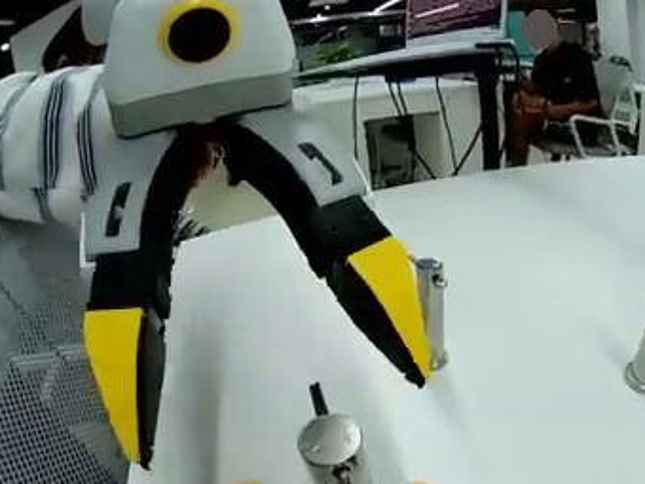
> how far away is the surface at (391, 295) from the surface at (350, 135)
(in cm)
188.2 cm.
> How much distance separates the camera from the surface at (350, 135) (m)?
1.922 m.
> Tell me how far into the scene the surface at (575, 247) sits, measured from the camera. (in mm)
304 mm.
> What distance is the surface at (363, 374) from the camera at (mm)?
216 mm.
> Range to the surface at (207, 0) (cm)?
11.5 cm.
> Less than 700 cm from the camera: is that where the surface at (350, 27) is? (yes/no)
Yes.
